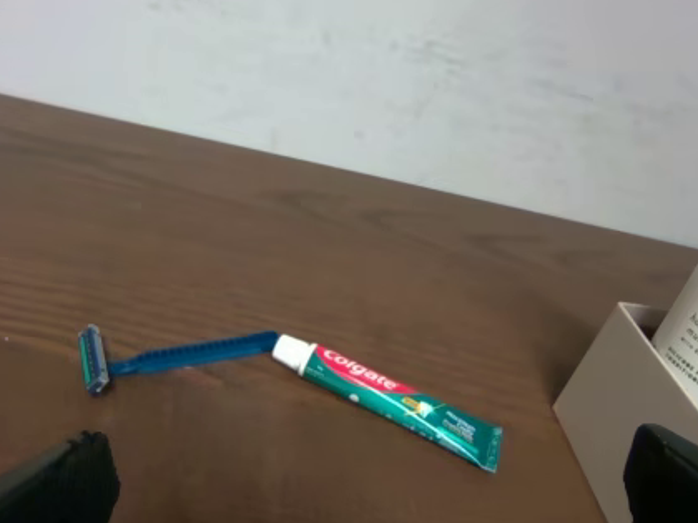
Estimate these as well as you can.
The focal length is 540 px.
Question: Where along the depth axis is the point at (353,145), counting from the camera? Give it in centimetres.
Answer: I'd say 60.4 cm.

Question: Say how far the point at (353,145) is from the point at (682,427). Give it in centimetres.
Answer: The distance is about 43.8 cm.

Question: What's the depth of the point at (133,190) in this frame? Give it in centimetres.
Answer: 48.0 cm from the camera.

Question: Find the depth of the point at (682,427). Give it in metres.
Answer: About 0.249 m from the camera.

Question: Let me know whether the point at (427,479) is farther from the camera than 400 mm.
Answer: No.

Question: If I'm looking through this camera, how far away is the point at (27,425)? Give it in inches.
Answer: Estimated at 10.6 in.

